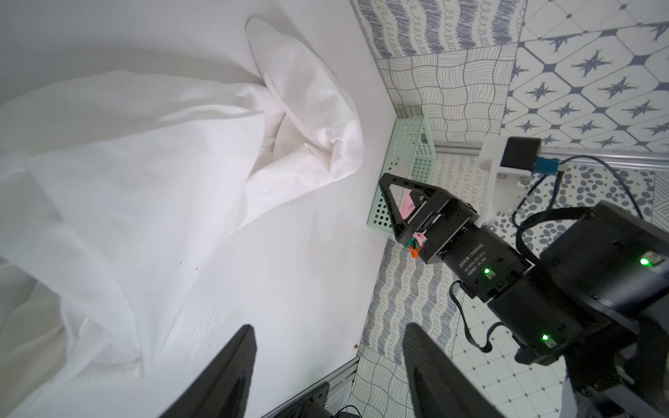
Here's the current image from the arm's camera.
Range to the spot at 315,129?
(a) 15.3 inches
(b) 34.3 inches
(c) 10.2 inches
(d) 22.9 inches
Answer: c
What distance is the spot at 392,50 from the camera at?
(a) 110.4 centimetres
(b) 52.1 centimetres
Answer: b
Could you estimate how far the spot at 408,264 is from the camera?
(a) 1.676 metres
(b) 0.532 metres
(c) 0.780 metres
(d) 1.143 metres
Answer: c
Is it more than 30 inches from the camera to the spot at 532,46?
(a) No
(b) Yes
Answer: a
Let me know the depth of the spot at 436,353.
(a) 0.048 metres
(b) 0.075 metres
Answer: b
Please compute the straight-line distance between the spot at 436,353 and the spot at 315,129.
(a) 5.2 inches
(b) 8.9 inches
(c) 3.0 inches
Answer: b
